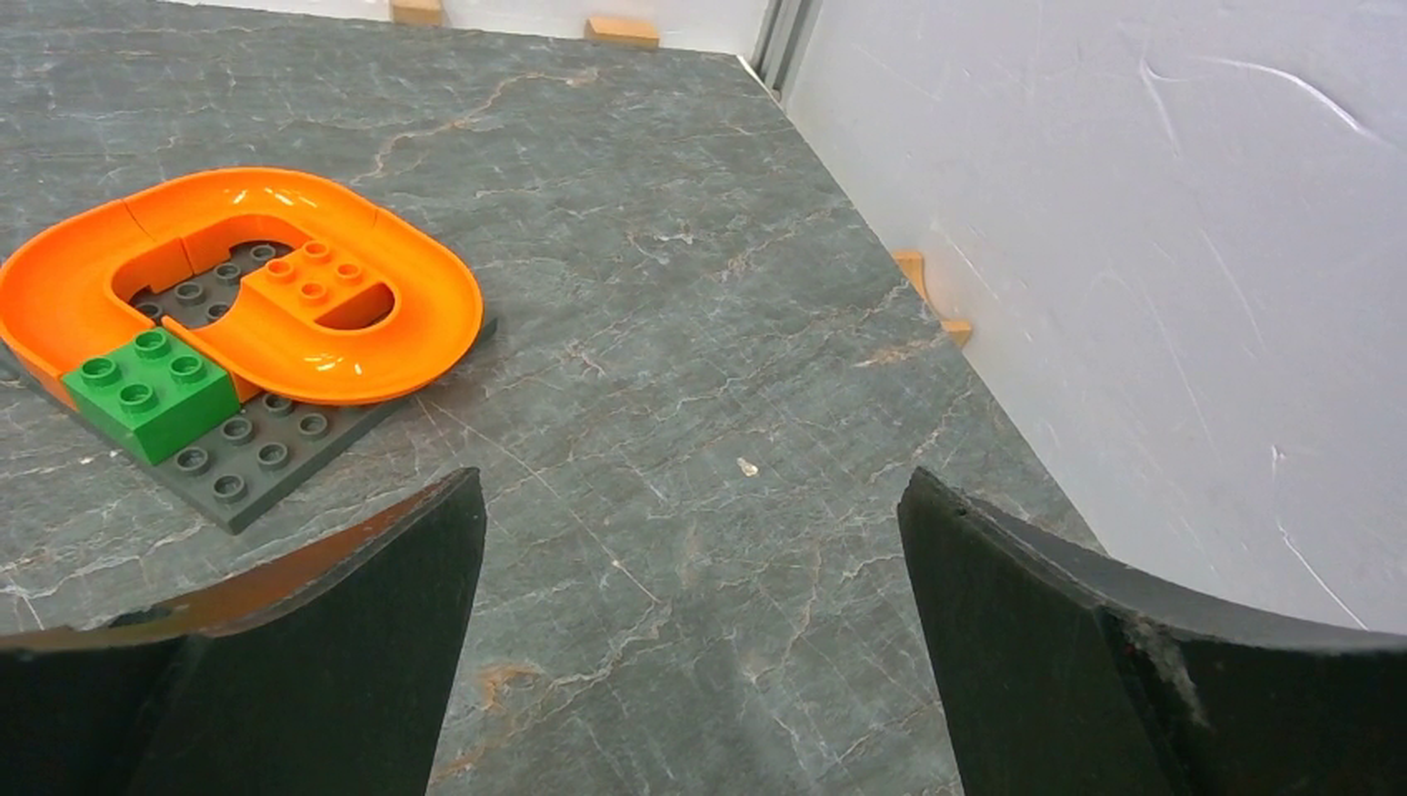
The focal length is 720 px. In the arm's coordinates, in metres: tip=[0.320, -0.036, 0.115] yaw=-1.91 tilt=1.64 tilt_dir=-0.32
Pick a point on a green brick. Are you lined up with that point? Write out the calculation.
Green brick: at (153, 393)
Spot straight below the gripper: (614, 678)
Error right in the picture ≈ -0.151 m
Error up in the picture ≈ 0.058 m
Picture right, in the arm's axes = (cos(yaw), sin(yaw)) = (cos(-1.91), sin(-1.91)) = (-0.333, -0.943)
Picture up, in the arm's axes = (-sin(yaw), cos(yaw)) = (0.943, -0.333)
Move = error right * picture right + error up * picture up = -0.151 * (-0.333, -0.943) + 0.058 * (0.943, -0.333) = (0.105, 0.123) m
Goal = tip + move = (0.320, -0.036) + (0.105, 0.123) = (0.425, 0.087) m
Length of the move = sqrt(0.105^2 + 0.123^2) = 0.162 m
Lined up (within 0.02 m)? 0.162 >= 0.02, so no
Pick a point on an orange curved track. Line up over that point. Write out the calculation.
Orange curved track: at (354, 319)
Spot straight below the gripper: (614, 678)
Error right in the picture ≈ -0.111 m
Error up in the picture ≈ 0.114 m
Picture right, in the arm's axes = (cos(yaw), sin(yaw)) = (cos(-1.91), sin(-1.91)) = (-0.333, -0.943)
Picture up, in the arm's axes = (-sin(yaw), cos(yaw)) = (0.943, -0.333)
Move = error right * picture right + error up * picture up = -0.111 * (-0.333, -0.943) + 0.114 * (0.943, -0.333) = (0.144, 0.067) m
Goal = tip + move = (0.320, -0.036) + (0.144, 0.067) = (0.464, 0.031) m
Length of the move = sqrt(0.144^2 + 0.067^2) = 0.159 m
Lined up before the move (within 0.02 m)? 0.159 >= 0.02, so no
